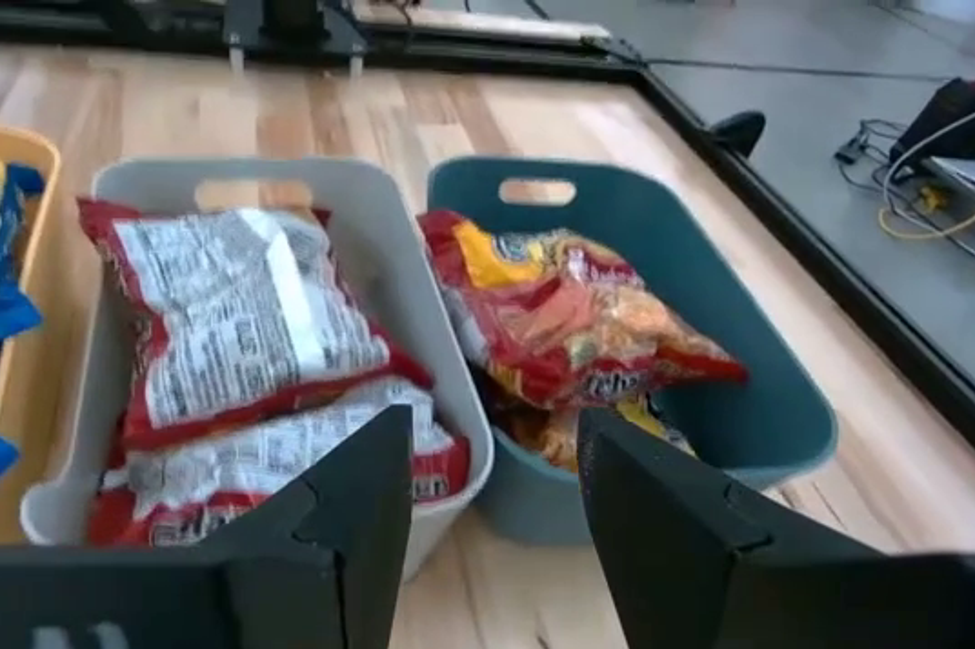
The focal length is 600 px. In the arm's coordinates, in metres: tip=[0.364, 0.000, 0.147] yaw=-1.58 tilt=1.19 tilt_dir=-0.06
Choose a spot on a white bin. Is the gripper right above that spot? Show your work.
White bin: at (379, 244)
Going straight down, the gripper lands: below the picture
Offset right in the picture ≈ -0.033 m
Offset up in the picture ≈ 0.209 m
Picture right, in the arm's axes = (cos(yaw), sin(yaw)) = (cos(-1.58), sin(-1.58)) = (-0.009, -1.000)
Picture up, in the arm's axes = (-sin(yaw), cos(yaw)) = (1.000, -0.009)
Move = offset right * picture right + offset up * picture up = -0.033 * (-0.009, -1.000) + 0.209 * (1.000, -0.009) = (0.209, 0.031) m
Target = tip + move = (0.364, 0.000) + (0.209, 0.031) = (0.573, 0.031) m
Length of the move = sqrt(0.209^2 + 0.031^2) = 0.211 m
Lined up (within 0.02 m)? 0.211 >= 0.02, so no
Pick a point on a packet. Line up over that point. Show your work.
Packet: at (261, 342)
Going straight down, the gripper lands: below the picture
Offset right in the picture ≈ -0.069 m
Offset up in the picture ≈ 0.092 m
Picture right, in the arm's axes = (cos(yaw), sin(yaw)) = (cos(-1.58), sin(-1.58)) = (-0.009, -1.000)
Picture up, in the arm's axes = (-sin(yaw), cos(yaw)) = (1.000, -0.009)
Move = offset right * picture right + offset up * picture up = -0.069 * (-0.009, -1.000) + 0.092 * (1.000, -0.009) = (0.093, 0.068) m
Target = tip + move = (0.364, 0.000) + (0.093, 0.068) = (0.457, 0.068) m
Length of the move = sqrt(0.093^2 + 0.068^2) = 0.115 m
Lined up to begin with (within 0.02 m)? 0.115 >= 0.02, so no
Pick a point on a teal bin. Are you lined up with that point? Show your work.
Teal bin: at (757, 426)
Going straight down, the gripper lands: below the picture
Offset right in the picture ≈ 0.151 m
Offset up in the picture ≈ 0.106 m
Picture right, in the arm's axes = (cos(yaw), sin(yaw)) = (cos(-1.58), sin(-1.58)) = (-0.009, -1.000)
Picture up, in the arm's axes = (-sin(yaw), cos(yaw)) = (1.000, -0.009)
Move = offset right * picture right + offset up * picture up = 0.151 * (-0.009, -1.000) + 0.106 * (1.000, -0.009) = (0.105, -0.152) m
Target = tip + move = (0.364, 0.000) + (0.105, -0.152) = (0.469, -0.152) m
Length of the move = sqrt(0.105^2 + (-0.152)^2) = 0.185 m
Lined up (within 0.02 m)? 0.185 >= 0.02, so no
